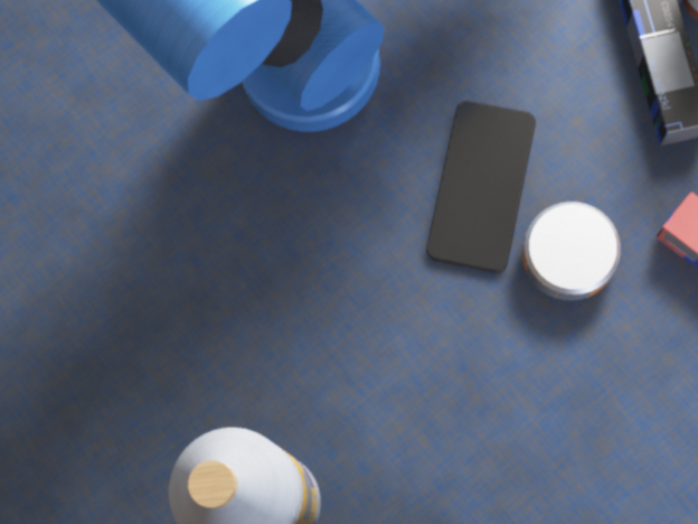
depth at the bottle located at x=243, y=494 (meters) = 0.830
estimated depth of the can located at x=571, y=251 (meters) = 1.105
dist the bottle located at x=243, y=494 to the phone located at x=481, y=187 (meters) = 0.437
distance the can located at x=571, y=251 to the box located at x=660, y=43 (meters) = 0.214
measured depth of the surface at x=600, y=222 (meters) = 1.110
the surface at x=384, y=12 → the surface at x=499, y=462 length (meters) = 0.443
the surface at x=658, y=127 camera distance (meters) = 1.148
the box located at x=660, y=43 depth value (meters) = 1.142
